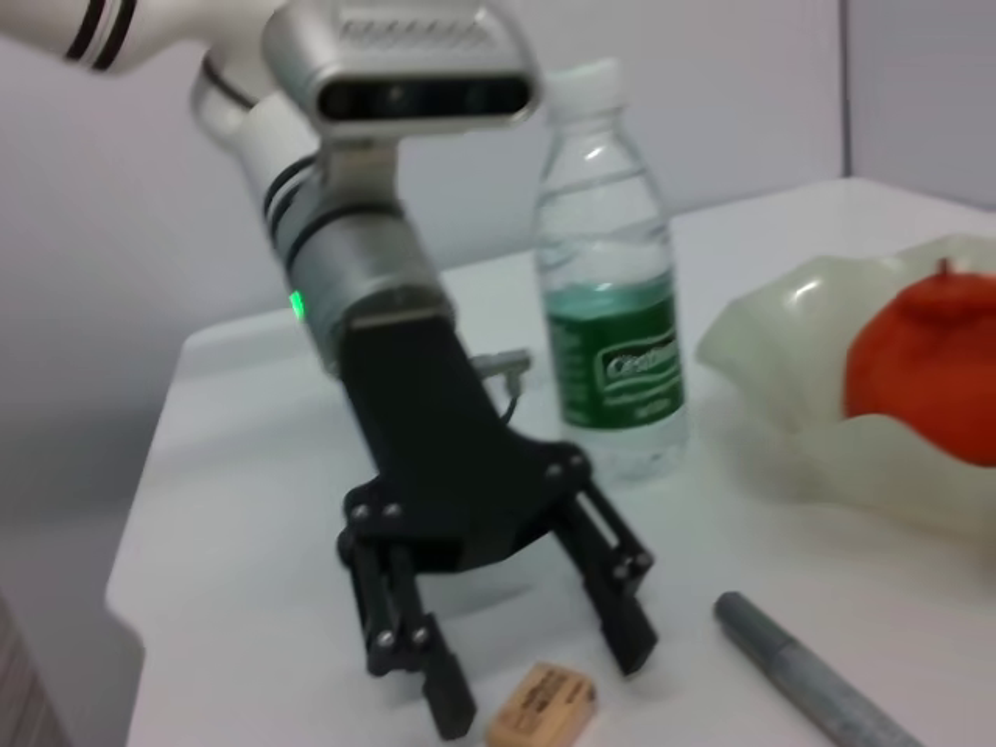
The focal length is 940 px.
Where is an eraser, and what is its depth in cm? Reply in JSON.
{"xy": [543, 705], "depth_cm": 28.8}
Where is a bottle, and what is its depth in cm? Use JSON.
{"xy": [610, 312], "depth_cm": 39.2}
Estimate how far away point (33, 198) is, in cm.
73.5
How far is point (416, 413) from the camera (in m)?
0.308
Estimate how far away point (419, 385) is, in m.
0.317
